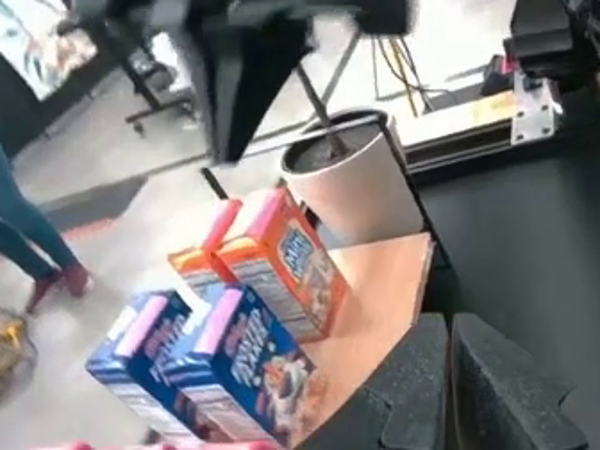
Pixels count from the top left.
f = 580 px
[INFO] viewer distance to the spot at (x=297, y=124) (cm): 353.4
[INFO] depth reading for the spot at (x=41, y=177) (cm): 511.6
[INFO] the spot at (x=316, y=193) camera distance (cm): 58.5
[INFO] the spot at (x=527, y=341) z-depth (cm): 45.4
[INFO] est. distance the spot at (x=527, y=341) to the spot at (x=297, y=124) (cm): 316.3
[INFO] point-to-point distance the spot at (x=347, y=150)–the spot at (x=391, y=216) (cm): 8.6
